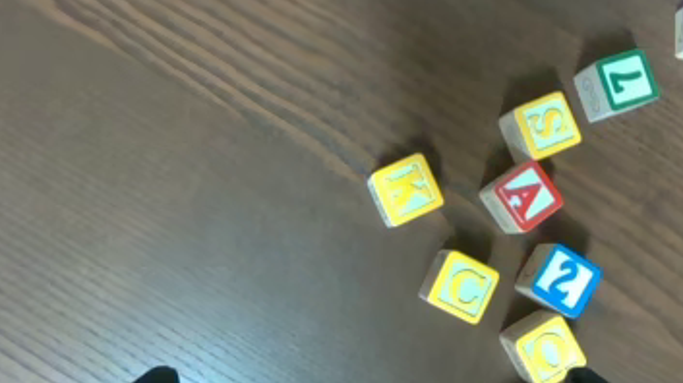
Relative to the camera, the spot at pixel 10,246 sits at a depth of 34.7 cm.
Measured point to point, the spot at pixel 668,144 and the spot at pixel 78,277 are 34.7 cm apart.
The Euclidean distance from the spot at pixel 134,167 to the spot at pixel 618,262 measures 28.1 cm.
